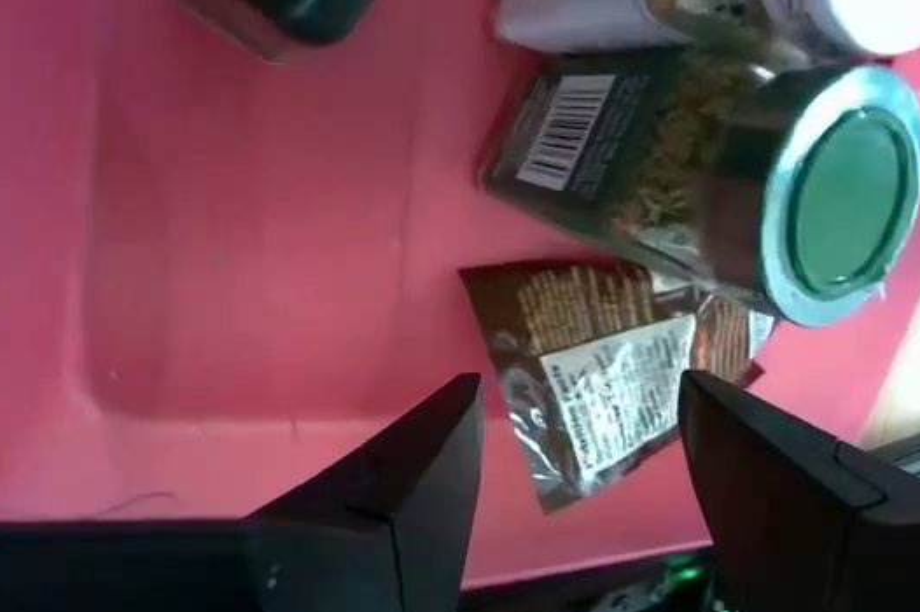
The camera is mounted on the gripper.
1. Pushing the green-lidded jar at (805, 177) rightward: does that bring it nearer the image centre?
no
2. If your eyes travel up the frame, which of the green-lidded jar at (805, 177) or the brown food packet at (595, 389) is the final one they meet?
the green-lidded jar
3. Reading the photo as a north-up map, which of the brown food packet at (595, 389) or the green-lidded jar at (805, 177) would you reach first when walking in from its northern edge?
the green-lidded jar
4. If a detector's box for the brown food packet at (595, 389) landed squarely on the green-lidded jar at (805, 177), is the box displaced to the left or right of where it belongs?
right
